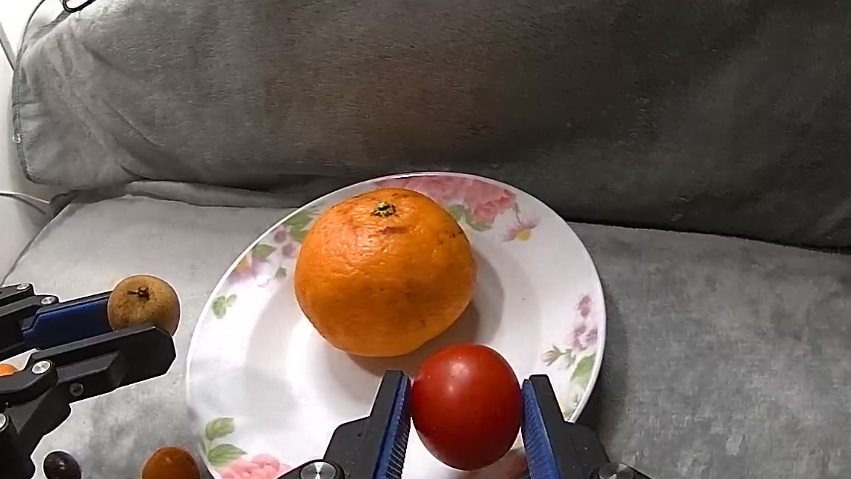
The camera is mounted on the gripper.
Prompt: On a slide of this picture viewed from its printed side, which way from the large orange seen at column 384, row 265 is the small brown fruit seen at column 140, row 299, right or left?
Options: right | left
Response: left

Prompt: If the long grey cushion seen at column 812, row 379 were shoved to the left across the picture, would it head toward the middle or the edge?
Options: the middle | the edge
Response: the middle

